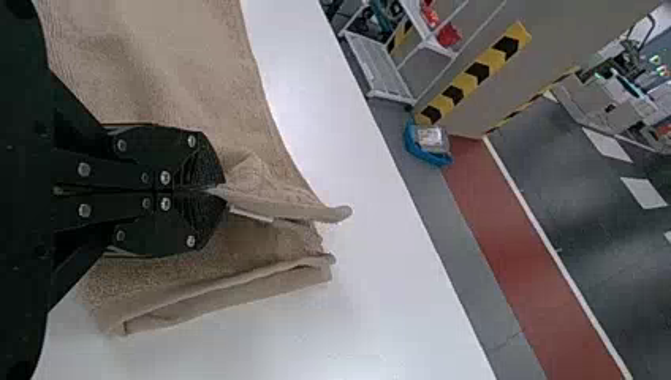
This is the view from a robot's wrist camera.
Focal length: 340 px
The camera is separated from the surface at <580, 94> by 5.65m.
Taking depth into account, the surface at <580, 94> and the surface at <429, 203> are 5.38m apart.
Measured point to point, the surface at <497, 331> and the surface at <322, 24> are 1.67m apart.
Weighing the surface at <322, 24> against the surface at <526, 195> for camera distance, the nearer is the surface at <322, 24>.
